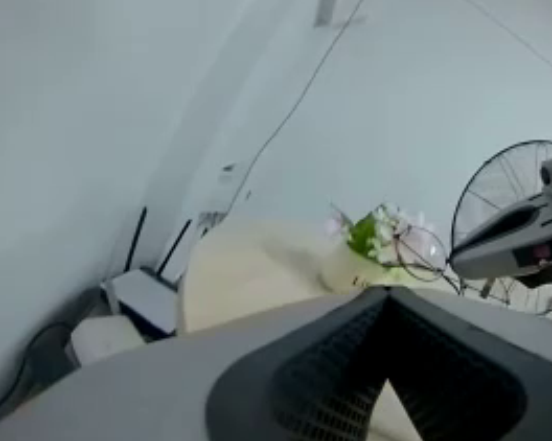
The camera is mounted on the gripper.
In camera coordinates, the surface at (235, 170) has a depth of 4.8 ft.
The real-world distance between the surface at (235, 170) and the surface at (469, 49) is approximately 4.8 ft.
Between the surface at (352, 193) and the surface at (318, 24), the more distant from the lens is the surface at (352, 193).
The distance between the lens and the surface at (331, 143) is 5.2 ft.
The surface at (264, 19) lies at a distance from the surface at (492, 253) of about 2.7 ft.
